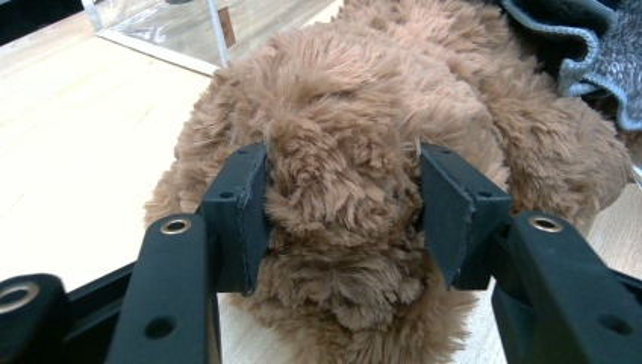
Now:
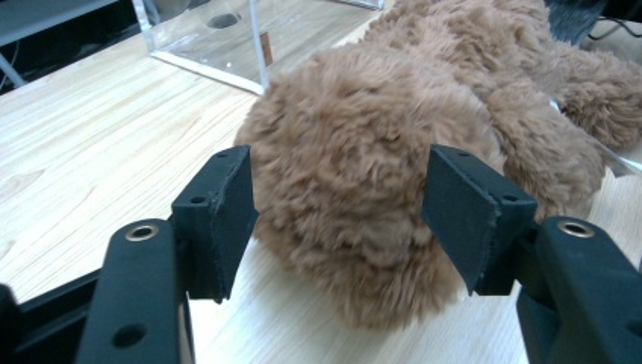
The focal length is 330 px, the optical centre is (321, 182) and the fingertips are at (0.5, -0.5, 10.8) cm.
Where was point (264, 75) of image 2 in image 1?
[225, 58]
